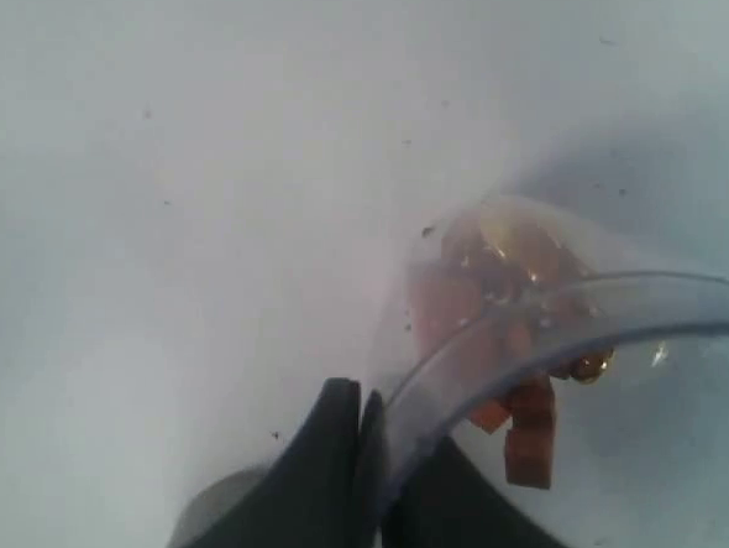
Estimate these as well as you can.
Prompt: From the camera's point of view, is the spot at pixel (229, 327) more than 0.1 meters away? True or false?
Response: true

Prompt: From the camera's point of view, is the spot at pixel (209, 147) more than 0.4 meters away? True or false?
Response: false

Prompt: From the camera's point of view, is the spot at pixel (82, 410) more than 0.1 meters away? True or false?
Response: true

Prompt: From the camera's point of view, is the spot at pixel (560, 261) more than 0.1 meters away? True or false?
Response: true

